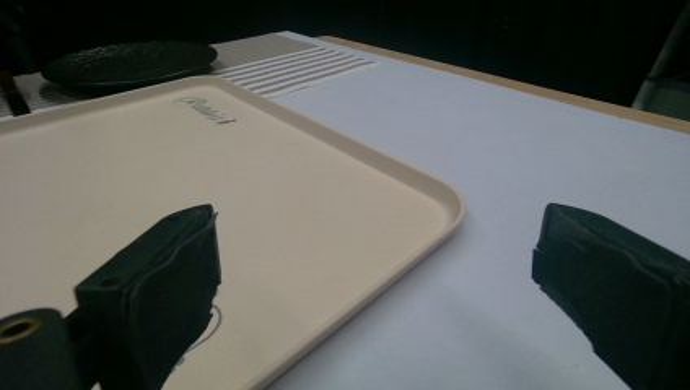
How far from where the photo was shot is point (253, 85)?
444 millimetres

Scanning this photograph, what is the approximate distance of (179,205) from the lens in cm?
24.3

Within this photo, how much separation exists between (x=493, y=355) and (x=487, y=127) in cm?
24.7

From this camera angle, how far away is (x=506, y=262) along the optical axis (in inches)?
8.00

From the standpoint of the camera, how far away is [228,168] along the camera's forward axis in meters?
0.28

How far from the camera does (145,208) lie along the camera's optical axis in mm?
240

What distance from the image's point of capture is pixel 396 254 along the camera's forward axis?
0.673ft

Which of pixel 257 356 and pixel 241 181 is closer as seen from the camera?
pixel 257 356

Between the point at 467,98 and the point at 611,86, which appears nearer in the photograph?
the point at 467,98

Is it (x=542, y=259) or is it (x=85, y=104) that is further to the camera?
(x=85, y=104)

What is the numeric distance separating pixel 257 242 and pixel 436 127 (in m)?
0.22

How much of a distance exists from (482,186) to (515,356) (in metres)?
0.14

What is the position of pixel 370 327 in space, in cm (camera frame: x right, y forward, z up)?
(1.2, 16.9, -6.4)

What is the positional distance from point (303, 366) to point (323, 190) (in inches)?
5.06

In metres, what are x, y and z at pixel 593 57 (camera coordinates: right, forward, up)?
(0.885, 1.248, 0.488)

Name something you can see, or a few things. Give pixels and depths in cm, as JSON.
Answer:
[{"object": "plate", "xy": [129, 62], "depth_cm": 47.6}, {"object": "tray", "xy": [244, 202], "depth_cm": 24.5}]

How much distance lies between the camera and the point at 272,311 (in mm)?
174

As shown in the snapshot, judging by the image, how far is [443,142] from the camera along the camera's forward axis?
0.32 metres
